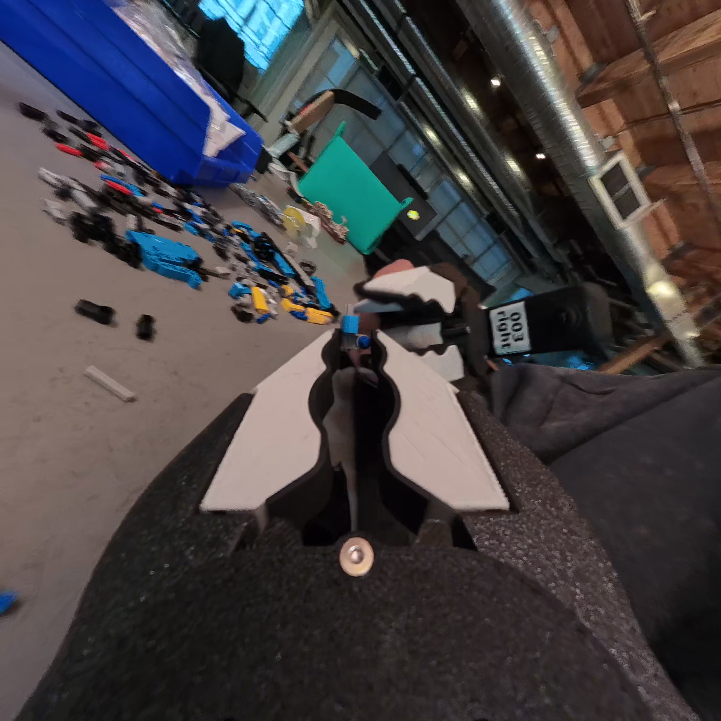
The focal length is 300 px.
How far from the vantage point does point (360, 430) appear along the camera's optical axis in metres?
0.287

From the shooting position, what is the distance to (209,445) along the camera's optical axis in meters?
0.076

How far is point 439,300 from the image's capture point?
0.642 ft

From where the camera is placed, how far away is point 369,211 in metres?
1.299

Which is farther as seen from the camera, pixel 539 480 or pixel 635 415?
pixel 635 415

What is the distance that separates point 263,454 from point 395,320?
165 mm

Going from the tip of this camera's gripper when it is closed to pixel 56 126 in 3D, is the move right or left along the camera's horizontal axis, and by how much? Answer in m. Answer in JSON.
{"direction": "left", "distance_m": 0.274}

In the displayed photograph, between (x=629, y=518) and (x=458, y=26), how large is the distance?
552.9cm

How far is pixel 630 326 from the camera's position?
471.8 centimetres

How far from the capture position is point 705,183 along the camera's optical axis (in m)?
2.536

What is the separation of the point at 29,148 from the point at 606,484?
0.571m

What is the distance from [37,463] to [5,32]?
48.3cm

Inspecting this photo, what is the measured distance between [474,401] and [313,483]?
0.053 meters

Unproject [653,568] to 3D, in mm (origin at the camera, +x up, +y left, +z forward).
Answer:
(-170, -240, 248)

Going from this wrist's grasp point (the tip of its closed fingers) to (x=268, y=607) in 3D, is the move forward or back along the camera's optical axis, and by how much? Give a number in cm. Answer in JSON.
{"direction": "back", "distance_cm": 10.7}

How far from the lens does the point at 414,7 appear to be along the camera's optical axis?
388.8 cm

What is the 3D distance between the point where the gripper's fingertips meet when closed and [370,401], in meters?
0.185

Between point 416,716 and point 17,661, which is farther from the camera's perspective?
point 17,661

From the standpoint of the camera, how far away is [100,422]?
140mm

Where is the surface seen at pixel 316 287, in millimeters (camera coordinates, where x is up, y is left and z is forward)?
(119, 73, 494)

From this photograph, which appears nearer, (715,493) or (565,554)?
(565,554)

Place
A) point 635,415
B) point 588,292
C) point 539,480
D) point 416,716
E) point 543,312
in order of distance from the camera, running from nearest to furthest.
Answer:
point 416,716, point 539,480, point 588,292, point 543,312, point 635,415

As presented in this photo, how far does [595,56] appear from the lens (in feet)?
9.835

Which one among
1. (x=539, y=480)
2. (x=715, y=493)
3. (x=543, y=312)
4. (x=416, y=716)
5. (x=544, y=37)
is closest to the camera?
(x=416, y=716)

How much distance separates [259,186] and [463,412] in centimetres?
85.0

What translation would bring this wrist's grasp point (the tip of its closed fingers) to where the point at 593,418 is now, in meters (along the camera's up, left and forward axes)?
(-0.079, -0.261, 0.185)

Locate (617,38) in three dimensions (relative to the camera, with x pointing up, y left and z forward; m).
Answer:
(2.898, -2.317, 2.723)
